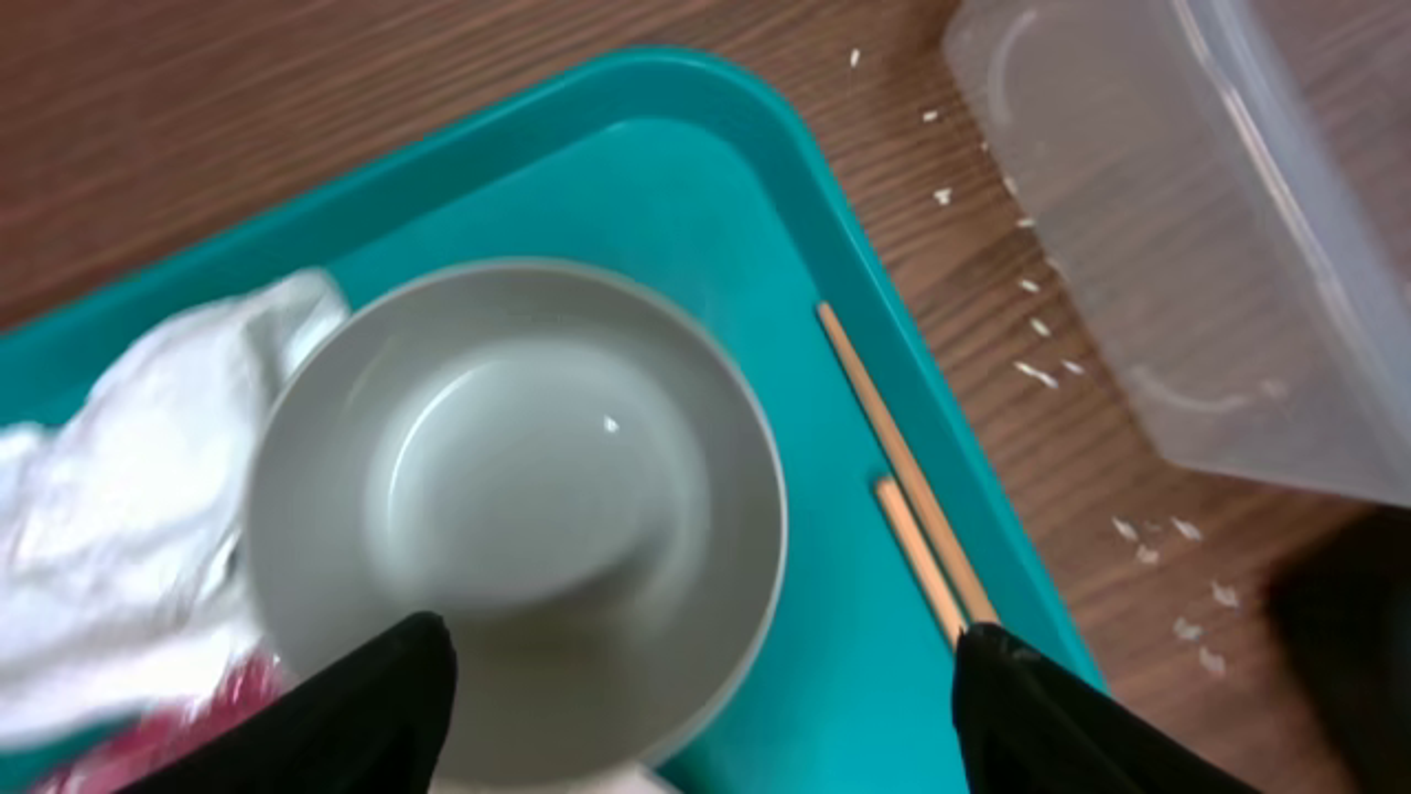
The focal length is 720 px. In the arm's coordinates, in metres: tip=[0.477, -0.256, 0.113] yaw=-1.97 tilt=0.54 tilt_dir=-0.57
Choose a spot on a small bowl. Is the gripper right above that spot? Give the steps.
Small bowl: at (516, 477)
Where the gripper would land: (665, 547)
Gap right in the picture ≈ -0.041 m
Gap up in the picture ≈ 0.018 m
Picture right, in the arm's axes = (cos(yaw), sin(yaw)) = (cos(-1.97), sin(-1.97)) = (-0.389, -0.921)
Picture up, in the arm's axes = (-sin(yaw), cos(yaw)) = (0.921, -0.389)
Move = gap right × picture right + gap up × picture up = -0.041 × (-0.389, -0.921) + 0.018 × (0.921, -0.389) = (0.033, 0.031) m
Target = tip + move = (0.477, -0.256) + (0.033, 0.031) = (0.510, -0.225) m
Length of the move = √(0.033² + 0.031²) = 0.045 m
Lined up (within 0.02 m)? 0.045 ≥ 0.02, so no
